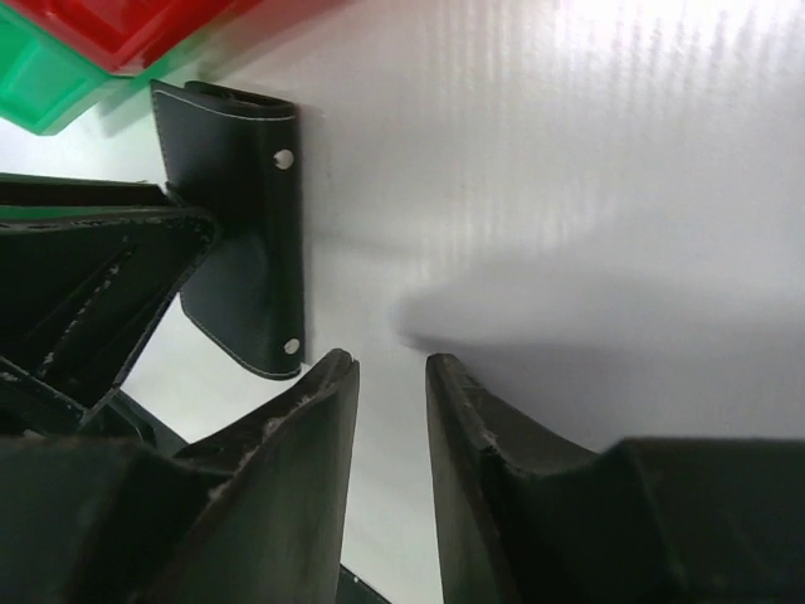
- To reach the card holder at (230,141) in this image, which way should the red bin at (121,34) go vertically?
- Down.
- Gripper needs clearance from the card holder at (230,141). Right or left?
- Right.
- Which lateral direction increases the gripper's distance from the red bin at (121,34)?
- Right.
